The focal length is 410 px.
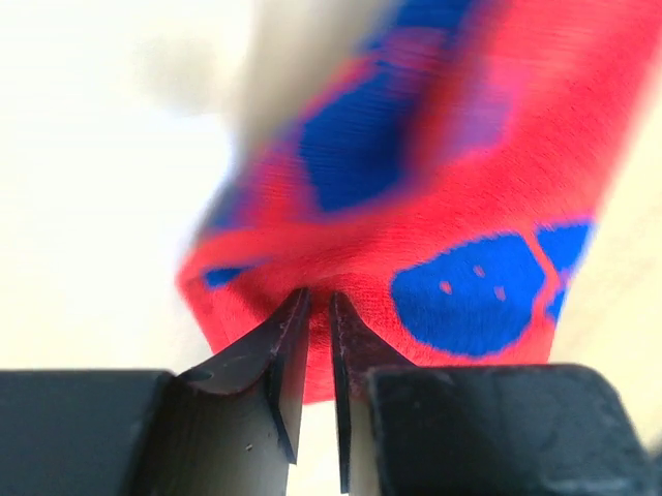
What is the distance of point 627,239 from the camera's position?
0.497 feet

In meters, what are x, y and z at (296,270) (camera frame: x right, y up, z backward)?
(-0.013, -0.006, -0.136)

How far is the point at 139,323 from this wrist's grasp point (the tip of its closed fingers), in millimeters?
71

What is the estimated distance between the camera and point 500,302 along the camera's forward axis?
0.473 ft

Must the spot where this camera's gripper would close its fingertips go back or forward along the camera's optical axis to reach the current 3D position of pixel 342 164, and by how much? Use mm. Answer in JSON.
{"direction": "back", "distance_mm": 28}

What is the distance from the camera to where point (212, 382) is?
0.068 meters

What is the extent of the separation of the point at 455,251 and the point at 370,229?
30 millimetres

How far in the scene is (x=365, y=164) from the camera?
0.123 meters

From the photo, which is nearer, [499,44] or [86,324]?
[499,44]

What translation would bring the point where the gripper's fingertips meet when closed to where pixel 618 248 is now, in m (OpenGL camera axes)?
(0.115, 0.018, -0.004)

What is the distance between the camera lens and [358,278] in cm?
13.8

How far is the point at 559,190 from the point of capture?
0.426 ft

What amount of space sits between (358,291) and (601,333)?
119 millimetres

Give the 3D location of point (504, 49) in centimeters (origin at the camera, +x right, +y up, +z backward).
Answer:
(4.7, 5.7, -11.1)

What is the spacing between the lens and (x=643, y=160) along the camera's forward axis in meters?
0.134

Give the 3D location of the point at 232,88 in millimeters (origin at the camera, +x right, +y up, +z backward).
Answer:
(-29, 47, -113)

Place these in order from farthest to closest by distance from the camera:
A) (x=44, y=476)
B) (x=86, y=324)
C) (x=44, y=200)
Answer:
(x=86, y=324)
(x=44, y=200)
(x=44, y=476)

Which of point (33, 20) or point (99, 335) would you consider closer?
point (33, 20)

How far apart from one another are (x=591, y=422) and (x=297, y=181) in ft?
0.338

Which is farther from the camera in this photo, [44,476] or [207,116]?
[207,116]

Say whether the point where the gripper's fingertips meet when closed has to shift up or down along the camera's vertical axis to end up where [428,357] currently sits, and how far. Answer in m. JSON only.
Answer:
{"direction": "down", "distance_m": 0.022}

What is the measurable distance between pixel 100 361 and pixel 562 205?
0.603 feet

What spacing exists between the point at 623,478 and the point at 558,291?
134 millimetres

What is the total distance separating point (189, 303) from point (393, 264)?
0.242 ft

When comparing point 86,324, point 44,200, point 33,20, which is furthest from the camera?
point 86,324

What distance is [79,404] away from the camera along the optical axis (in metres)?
0.032

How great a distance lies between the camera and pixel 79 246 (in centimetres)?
13.6
